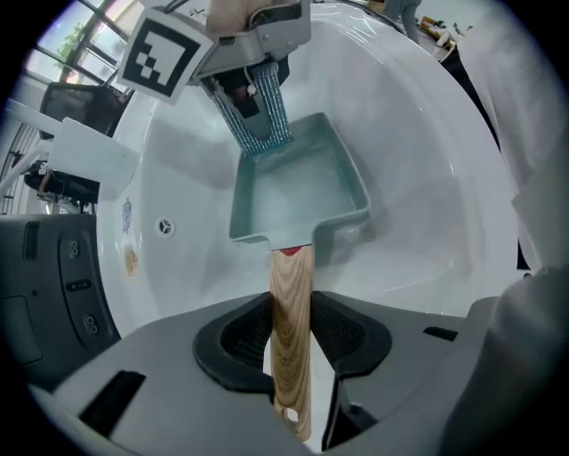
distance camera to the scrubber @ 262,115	13.0 cm
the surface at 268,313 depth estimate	9.1 cm
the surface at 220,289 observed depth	16.3 cm
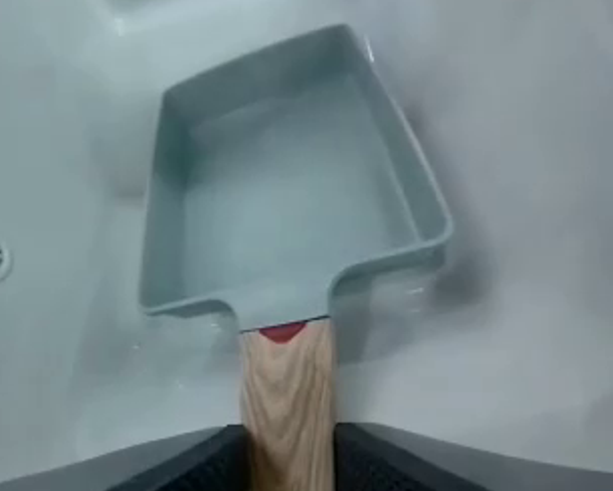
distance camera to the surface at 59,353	14.0 cm
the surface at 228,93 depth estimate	24.0 cm
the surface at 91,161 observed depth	20.1 cm
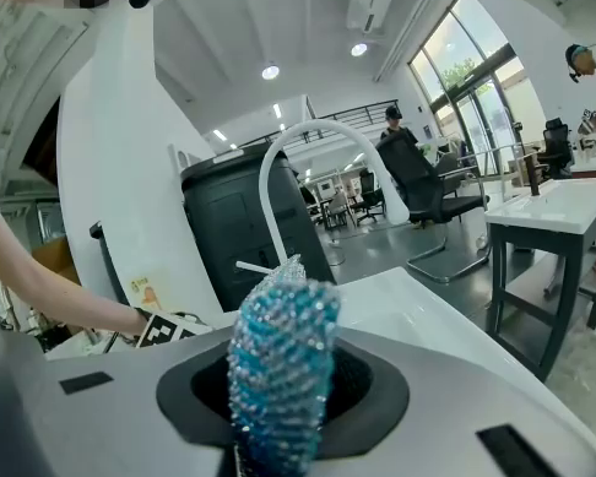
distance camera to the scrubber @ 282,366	6.3 cm
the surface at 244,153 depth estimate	69.3 cm
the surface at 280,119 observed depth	511.3 cm
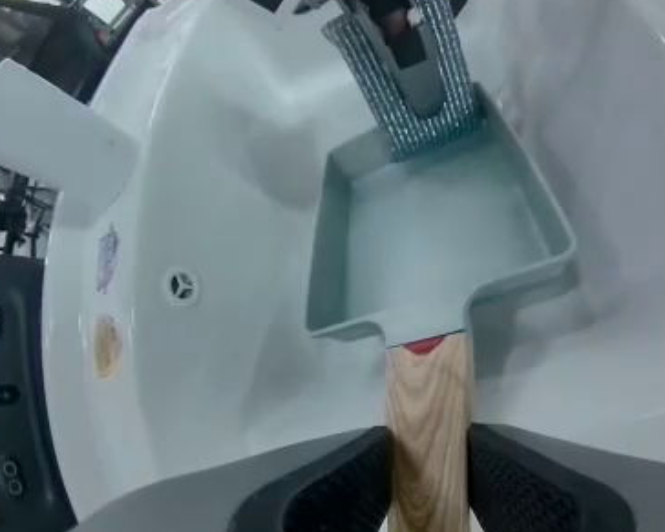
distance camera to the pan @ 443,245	17.8 cm
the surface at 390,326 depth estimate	13.9 cm
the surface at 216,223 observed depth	22.2 cm
